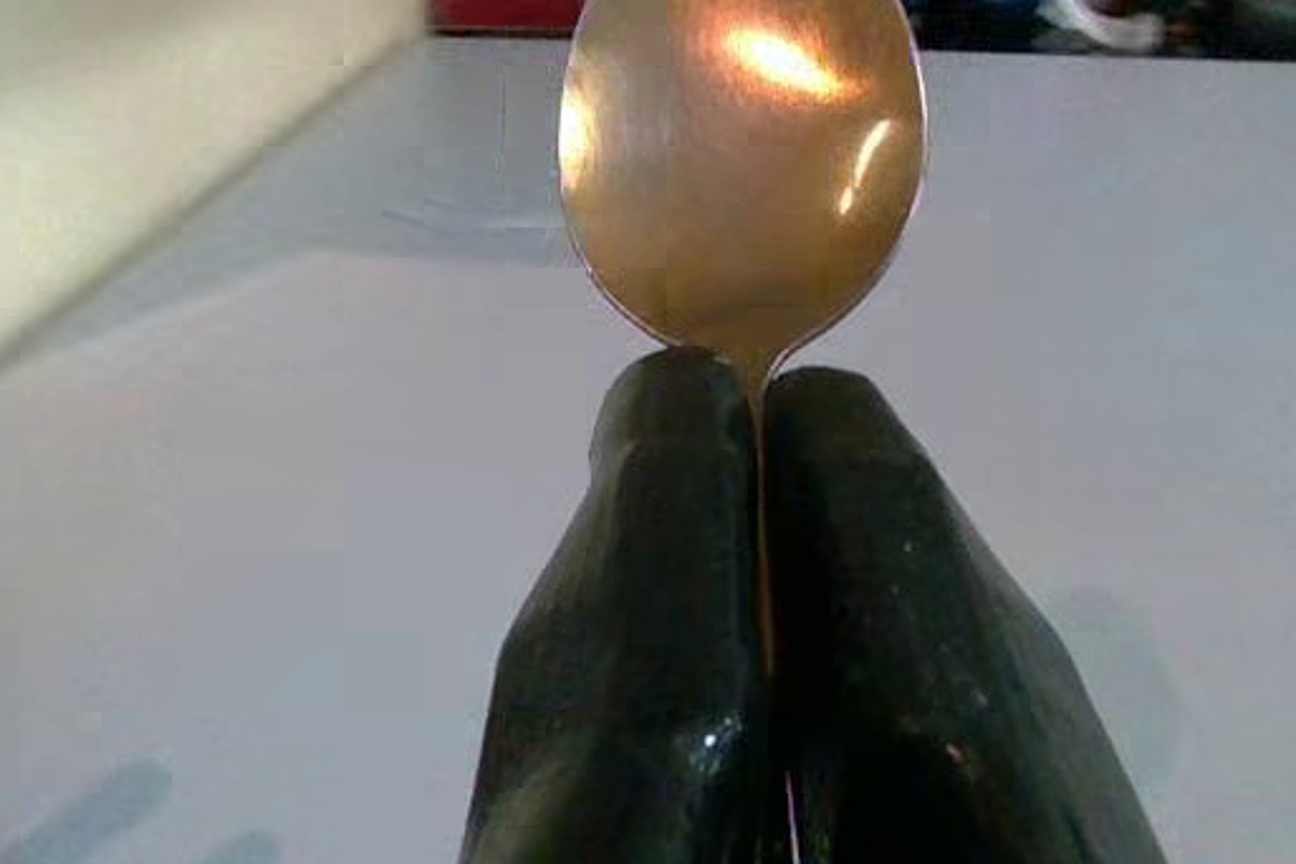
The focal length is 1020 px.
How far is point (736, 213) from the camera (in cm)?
11.5
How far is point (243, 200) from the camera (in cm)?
52.7
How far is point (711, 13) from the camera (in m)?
0.116
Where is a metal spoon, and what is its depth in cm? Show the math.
Pixel: (744, 94)
Edges: (578, 27), (915, 195)
Apparent size = √((915 - 578)² + (195 - 27)²) = 377 px
True size ≈ 4.4 cm
Distance = focal length × true size / apparent size = 1020 × 4.4 / 377 = 11.9 cm
